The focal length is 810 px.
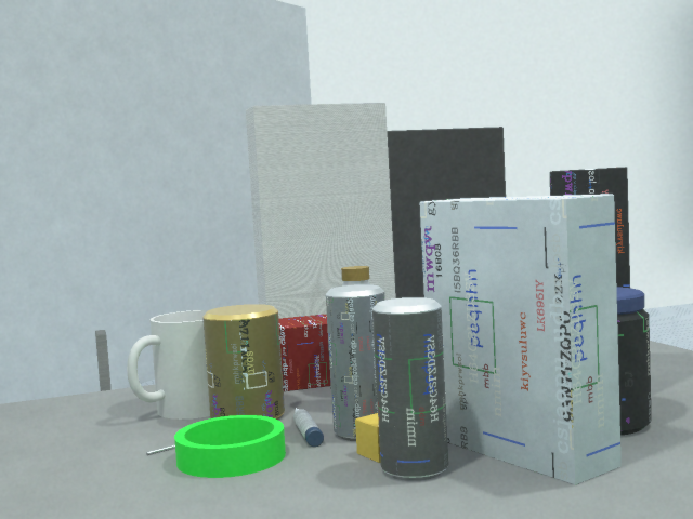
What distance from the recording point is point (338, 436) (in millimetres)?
726

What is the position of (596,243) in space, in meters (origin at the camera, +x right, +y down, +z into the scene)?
(0.182, -0.011, 0.586)

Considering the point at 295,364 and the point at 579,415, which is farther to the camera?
the point at 295,364

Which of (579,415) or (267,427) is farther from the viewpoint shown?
(267,427)

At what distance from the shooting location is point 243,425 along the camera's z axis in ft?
2.37

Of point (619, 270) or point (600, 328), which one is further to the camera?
point (619, 270)

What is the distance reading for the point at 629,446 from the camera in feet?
2.17

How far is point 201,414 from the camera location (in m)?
0.82

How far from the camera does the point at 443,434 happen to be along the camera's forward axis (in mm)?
616

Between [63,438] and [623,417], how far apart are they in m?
0.52

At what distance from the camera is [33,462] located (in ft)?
2.32

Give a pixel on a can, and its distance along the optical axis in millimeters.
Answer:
(410, 388), 600 millimeters

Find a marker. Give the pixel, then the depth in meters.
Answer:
[308,427], 0.713 meters

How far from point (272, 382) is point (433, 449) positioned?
22.2cm

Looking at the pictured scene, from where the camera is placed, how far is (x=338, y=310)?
702 millimetres

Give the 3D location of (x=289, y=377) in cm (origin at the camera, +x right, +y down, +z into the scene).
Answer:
(-6.4, 13.3, 90.2)

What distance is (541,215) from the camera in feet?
1.92

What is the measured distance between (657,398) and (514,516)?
32.3 centimetres

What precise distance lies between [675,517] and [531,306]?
0.17m
